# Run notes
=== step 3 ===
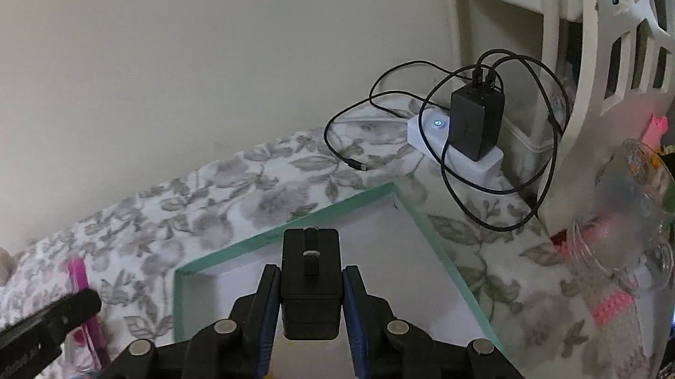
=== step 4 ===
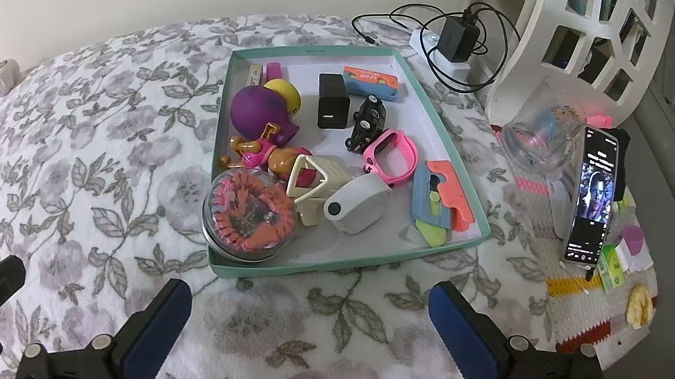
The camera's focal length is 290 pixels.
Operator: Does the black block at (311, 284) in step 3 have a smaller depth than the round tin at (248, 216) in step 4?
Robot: yes
